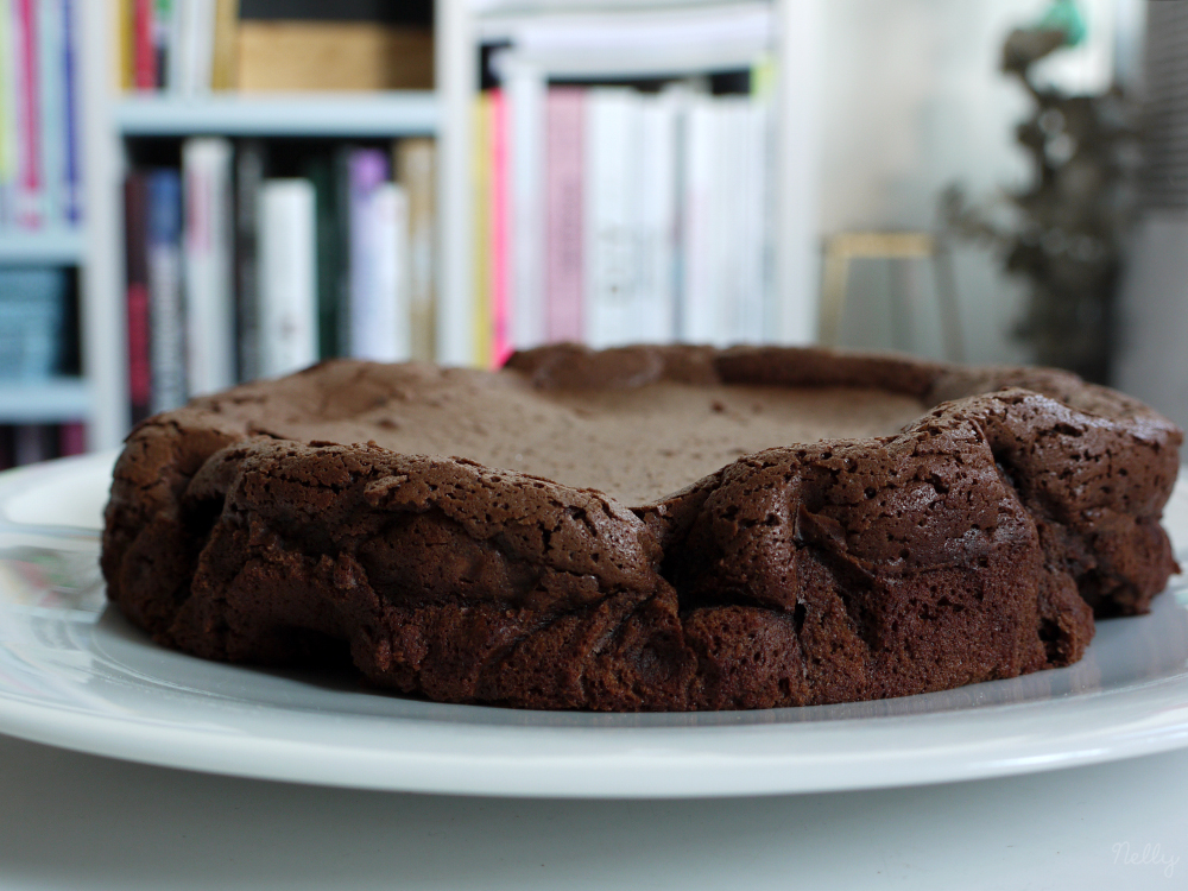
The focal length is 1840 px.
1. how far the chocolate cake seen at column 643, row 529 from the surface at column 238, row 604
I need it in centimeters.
8.5 cm
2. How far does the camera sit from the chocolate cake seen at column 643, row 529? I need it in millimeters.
372 mm
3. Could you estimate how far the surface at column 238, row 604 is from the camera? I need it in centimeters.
38.1 cm
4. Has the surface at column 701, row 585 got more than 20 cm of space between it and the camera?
Yes
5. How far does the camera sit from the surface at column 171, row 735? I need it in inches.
13.4 in
